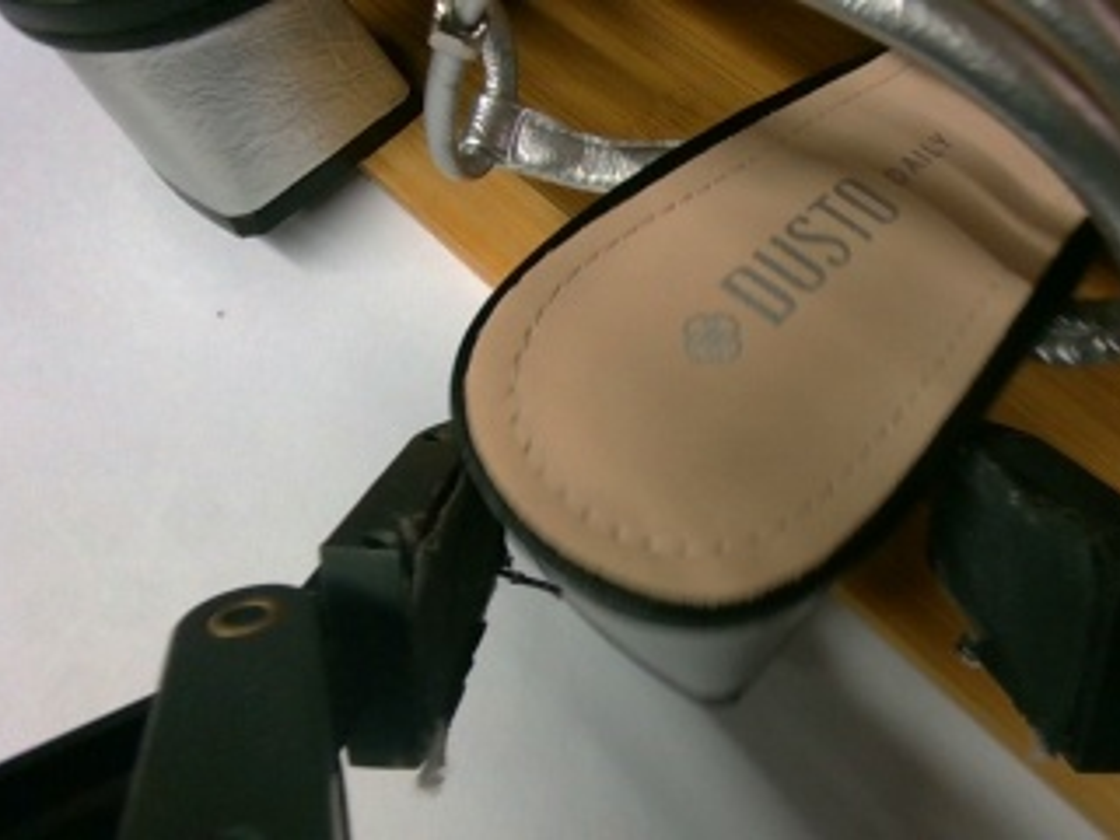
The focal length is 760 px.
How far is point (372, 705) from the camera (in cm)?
7.2
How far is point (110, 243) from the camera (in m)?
0.17
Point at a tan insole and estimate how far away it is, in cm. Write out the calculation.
Pixel: (729, 355)
Opposite edges: (635, 196), (908, 468)
Apparent size = sqrt((908 - 635)**2 + (468 - 196)**2) = 385 px
Real size ~ 4.3 cm
Distance from the camera = focal length * real size / apparent size = 760 * 4.3 / 385 = 8.5 cm
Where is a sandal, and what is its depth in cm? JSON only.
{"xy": [848, 236], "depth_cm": 8.8}
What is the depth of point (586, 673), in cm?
13.2
